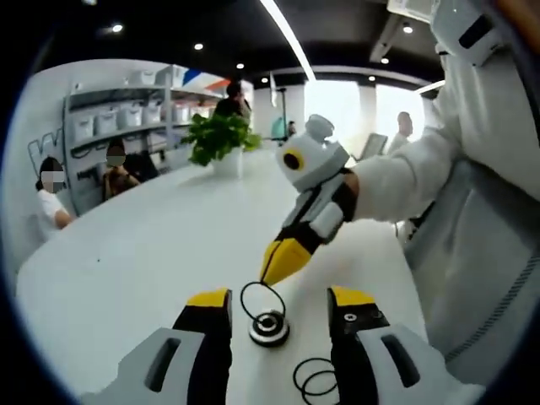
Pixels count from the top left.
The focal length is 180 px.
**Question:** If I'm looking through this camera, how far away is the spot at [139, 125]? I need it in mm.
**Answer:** 1475 millimeters.

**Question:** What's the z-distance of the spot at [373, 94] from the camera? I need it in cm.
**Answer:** 371.9 centimeters.

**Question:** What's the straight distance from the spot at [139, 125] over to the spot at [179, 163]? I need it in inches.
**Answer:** 45.2 inches.

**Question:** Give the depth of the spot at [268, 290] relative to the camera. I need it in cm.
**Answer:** 21.5 centimeters.

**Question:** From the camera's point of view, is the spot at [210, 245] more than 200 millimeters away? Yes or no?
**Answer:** Yes.

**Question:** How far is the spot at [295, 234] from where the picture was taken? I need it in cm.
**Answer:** 16.6 centimeters.

